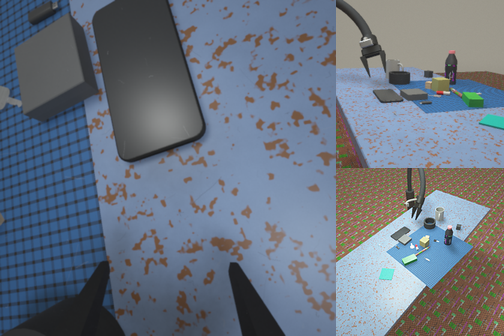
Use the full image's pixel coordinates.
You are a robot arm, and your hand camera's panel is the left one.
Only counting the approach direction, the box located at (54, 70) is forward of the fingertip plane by 142 millimeters.
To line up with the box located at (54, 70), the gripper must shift left.
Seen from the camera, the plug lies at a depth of 237 millimeters.
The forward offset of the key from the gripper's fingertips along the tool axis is 175 millimeters.
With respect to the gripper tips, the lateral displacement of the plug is 141 millimeters to the left.
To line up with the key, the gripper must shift left.
